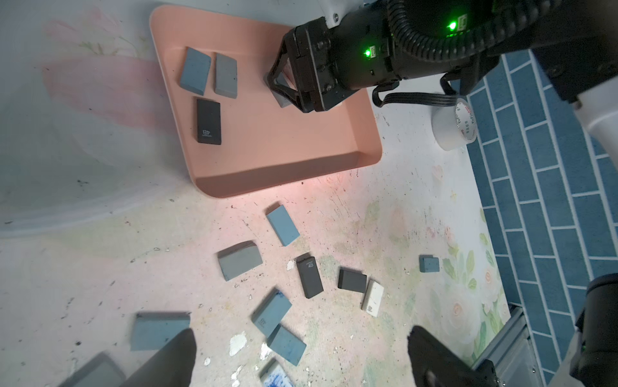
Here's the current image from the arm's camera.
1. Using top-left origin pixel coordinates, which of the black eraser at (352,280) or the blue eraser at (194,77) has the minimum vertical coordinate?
the blue eraser
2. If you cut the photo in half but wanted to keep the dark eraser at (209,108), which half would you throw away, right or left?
right
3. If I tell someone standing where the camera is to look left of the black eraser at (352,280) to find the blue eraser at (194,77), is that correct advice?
yes
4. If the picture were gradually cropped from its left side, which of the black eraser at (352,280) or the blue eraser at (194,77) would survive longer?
the black eraser
